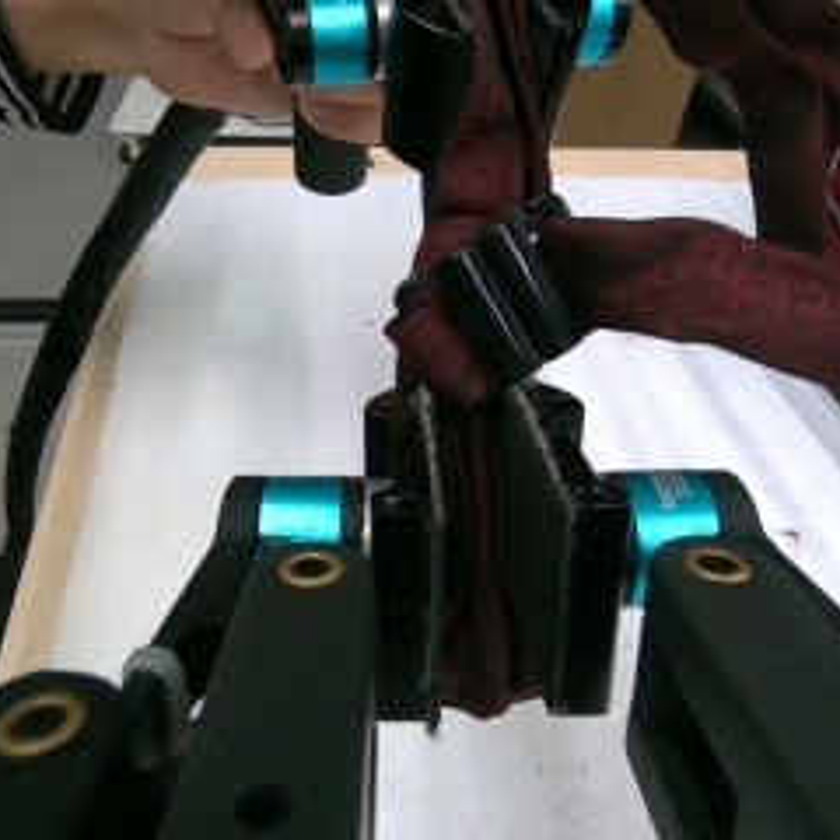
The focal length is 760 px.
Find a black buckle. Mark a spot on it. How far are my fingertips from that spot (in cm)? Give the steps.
Where the fingertips would meet: at (449, 462), depth ≈ 11.2 cm
Black buckle: at (509, 309), depth ≈ 9.4 cm
Ahead = object depth - fingertip depth = 9.4 - 11.2 = -1.8 cm
Right of the fingertips ≈ 0.6 cm
Down from the fingertips ≈ -2.0 cm
Total distance = sqrt(ahead^2 + right^2 + down^2) = sqrt((-1.8)^2 + 0.6^2 + (-2.0)^2) = 2.8 cm
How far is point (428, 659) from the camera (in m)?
0.08
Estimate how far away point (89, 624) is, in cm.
24.1
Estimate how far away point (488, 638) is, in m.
0.10
